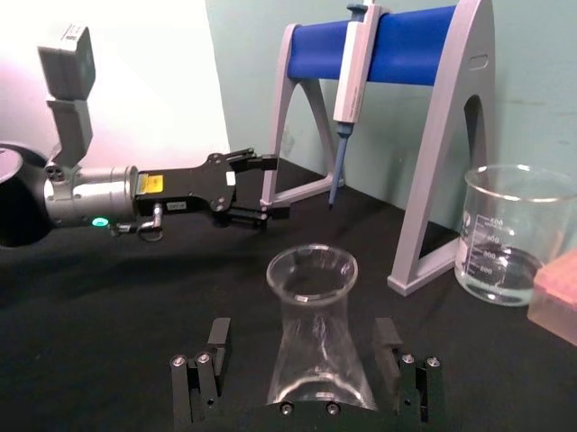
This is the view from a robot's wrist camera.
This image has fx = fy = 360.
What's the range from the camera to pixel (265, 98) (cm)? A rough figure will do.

About 81 cm.

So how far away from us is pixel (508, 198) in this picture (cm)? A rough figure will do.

About 30 cm.

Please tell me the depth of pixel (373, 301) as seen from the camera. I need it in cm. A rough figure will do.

About 37 cm.

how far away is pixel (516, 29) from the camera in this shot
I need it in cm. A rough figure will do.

About 35 cm.

